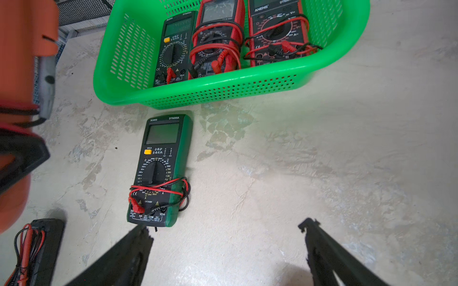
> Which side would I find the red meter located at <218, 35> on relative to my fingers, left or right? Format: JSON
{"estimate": "left"}
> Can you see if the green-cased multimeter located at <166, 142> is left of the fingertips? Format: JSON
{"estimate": true}
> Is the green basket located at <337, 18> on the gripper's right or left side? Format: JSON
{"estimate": "right"}
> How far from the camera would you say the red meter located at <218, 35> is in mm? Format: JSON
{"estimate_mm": 264}
